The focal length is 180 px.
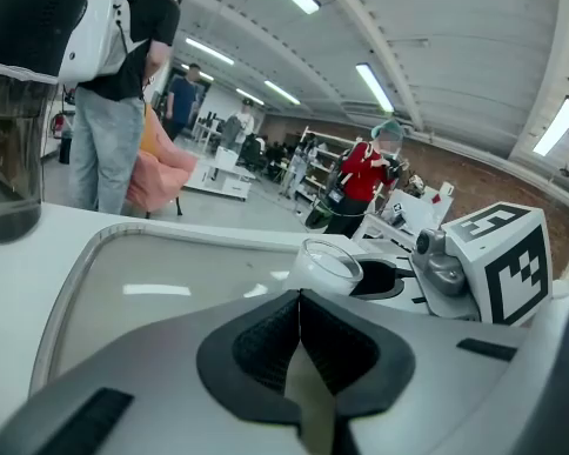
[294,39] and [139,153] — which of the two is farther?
[294,39]

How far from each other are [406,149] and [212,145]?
201.79 inches

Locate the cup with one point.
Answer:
(326,263)

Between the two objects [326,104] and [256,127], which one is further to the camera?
[256,127]

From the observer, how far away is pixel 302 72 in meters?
2.792

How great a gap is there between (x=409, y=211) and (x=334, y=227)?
0.609 m

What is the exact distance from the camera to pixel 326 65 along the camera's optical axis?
2470 millimetres

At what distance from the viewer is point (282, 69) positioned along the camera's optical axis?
10.556 ft

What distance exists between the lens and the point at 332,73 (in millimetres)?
2658

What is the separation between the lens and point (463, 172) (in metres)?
2.286

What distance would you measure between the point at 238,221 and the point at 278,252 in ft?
6.262

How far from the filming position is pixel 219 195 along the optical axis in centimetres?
251.1

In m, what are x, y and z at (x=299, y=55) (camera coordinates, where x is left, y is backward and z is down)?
(-0.216, -2.488, -3.339)

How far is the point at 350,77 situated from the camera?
8.214 feet

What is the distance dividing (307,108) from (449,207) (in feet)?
13.412

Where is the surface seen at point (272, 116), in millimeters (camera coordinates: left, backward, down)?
(434, -4735, -3337)

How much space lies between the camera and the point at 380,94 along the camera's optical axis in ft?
6.886

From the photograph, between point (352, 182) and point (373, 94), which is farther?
point (373, 94)
